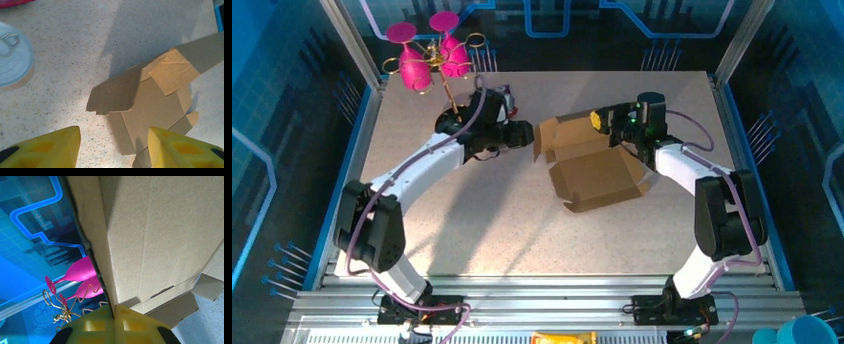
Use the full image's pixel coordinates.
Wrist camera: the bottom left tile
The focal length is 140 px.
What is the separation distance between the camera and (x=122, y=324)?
0.065 metres

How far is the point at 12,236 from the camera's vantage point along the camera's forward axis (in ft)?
1.332

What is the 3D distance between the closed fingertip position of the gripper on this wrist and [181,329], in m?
0.398

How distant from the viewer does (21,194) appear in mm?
321

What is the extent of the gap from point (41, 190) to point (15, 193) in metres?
0.058

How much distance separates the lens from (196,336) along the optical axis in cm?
33.7

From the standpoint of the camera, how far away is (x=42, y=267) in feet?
2.027

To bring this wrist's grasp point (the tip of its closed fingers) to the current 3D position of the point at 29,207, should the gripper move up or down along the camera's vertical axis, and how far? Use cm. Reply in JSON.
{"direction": "up", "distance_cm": 17.7}

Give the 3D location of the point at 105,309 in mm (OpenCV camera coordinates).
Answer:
(-4, 29, 82)

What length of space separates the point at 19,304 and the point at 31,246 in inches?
18.97

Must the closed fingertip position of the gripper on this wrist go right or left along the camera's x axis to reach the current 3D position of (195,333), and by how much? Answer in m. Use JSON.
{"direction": "right", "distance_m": 0.206}

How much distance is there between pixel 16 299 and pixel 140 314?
34.02 inches

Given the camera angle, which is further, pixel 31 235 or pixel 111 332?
pixel 31 235

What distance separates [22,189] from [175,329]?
578 millimetres

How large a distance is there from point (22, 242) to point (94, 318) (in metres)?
0.475

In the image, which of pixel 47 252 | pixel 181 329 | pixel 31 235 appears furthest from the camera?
pixel 47 252

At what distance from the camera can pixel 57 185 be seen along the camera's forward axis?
0.344 meters

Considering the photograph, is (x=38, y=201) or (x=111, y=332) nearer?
(x=111, y=332)

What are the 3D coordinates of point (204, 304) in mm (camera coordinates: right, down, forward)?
(178, 84, 262)

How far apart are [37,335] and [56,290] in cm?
25.3

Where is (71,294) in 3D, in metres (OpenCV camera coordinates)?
(-0.244, 0.201, 0.823)

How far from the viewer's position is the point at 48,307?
2.611 feet

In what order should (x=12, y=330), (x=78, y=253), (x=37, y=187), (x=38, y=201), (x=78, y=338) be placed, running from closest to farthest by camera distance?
(x=78, y=338)
(x=37, y=187)
(x=38, y=201)
(x=78, y=253)
(x=12, y=330)

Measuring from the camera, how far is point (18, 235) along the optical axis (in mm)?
414

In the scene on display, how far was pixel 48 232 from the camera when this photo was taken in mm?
461

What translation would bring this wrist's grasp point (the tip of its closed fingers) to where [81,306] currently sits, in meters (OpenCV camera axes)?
(-0.184, 0.231, 0.708)

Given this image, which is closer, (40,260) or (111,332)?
(111,332)
